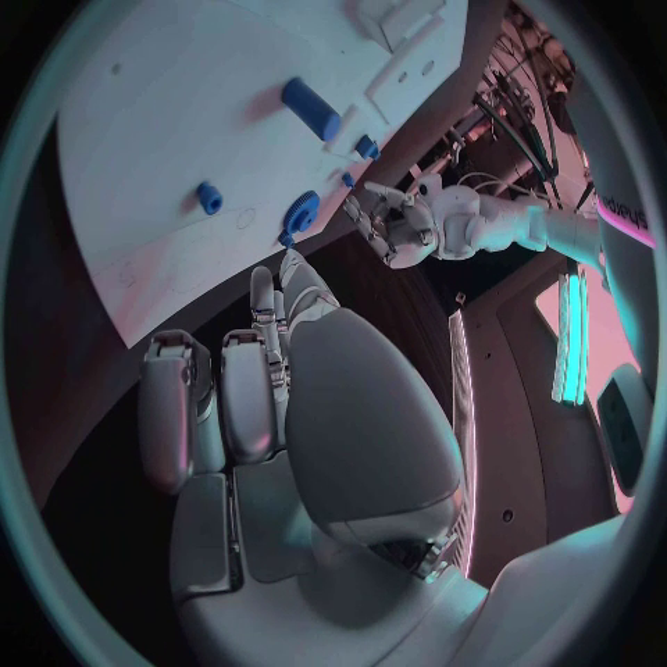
At what distance from the camera does the gear located at (299, 211) appear? [m] No need to be exact. Format: JSON
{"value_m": 0.23}
At what distance from the camera does the surface at (453, 273) appear? [m] No need to be exact. Format: JSON
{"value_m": 2.39}
At what distance from the camera does the surface at (495, 368) appear? [m] No need to be exact. Format: JSON
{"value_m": 1.54}
At what distance from the camera does the surface at (275, 203) appear? [m] No need to be exact. Format: JSON
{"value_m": 0.19}
At what distance from the camera does the surface at (492, 306) appear? [m] No need to be exact. Format: JSON
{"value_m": 2.07}
At what distance from the camera does the surface at (213, 206) appear? [m] No need to be exact. Format: JSON
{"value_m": 0.09}
How far off is the surface at (291, 193) from whoever took this picture? [m] No need to be exact. Format: JSON
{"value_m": 0.20}
The gear located at (299, 211) and the surface at (495, 368): distance? [m] No need to be exact. Format: JSON
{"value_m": 2.31}
